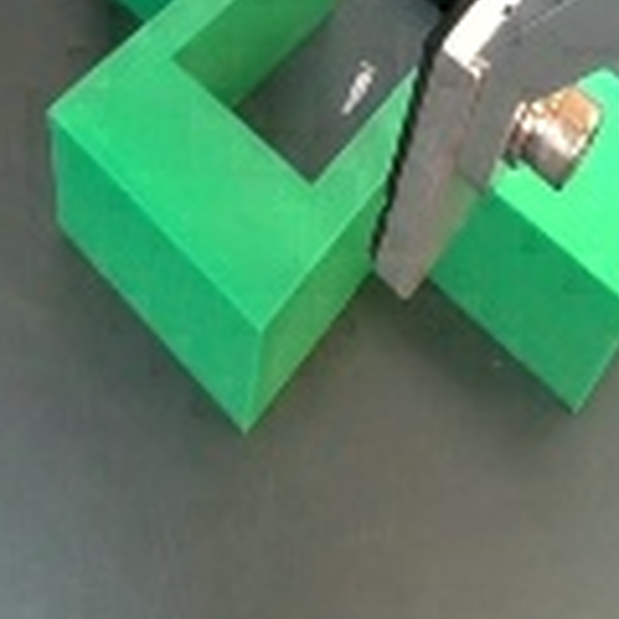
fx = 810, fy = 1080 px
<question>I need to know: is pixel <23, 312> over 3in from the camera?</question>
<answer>yep</answer>
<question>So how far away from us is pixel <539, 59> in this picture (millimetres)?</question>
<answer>105mm</answer>
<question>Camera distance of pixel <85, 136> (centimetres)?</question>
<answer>16.5cm</answer>
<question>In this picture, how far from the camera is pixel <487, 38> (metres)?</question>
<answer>0.110m</answer>
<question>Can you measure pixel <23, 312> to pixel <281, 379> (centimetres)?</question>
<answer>6.0cm</answer>
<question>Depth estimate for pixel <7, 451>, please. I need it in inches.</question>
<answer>6.4in</answer>
